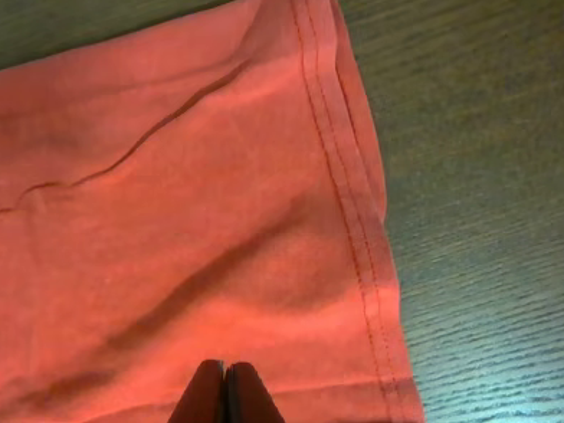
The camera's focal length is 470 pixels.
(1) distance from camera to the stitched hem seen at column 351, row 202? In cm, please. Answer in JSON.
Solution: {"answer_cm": 20.2}
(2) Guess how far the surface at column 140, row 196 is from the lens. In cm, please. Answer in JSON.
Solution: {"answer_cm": 20.0}
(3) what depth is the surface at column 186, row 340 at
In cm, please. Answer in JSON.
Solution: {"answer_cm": 20.1}
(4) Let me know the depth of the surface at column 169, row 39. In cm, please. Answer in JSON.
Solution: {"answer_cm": 19.7}
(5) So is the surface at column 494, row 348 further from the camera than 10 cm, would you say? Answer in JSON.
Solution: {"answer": true}
